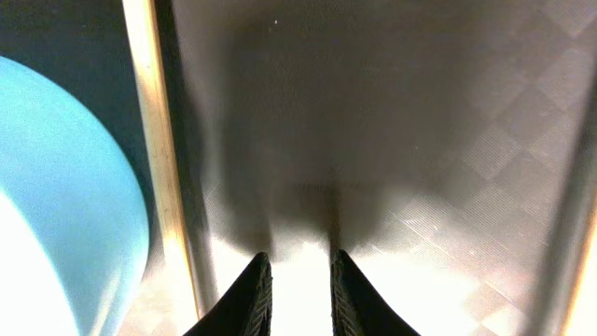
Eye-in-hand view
distance camera to the point at column 583, row 104 ... 78 millimetres
the point at column 144, row 173 ↔ the point at column 554, row 72 distance ... 118 millimetres
the point at column 176, row 152 depth (from camera) ... 93 millimetres
line length the point at column 159, row 18 to the point at column 349, row 40 ... 52 millimetres
the point at column 144, row 173 depth from viewpoint ... 95 millimetres
